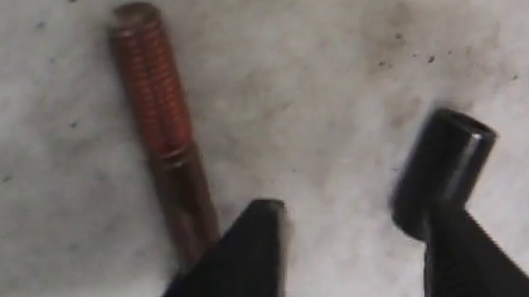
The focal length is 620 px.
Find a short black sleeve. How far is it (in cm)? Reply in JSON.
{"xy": [445, 166], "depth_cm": 16.4}
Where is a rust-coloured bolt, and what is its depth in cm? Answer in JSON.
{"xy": [155, 108], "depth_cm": 11.1}
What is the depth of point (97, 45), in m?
0.108
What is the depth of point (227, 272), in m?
0.089
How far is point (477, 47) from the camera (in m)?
0.172
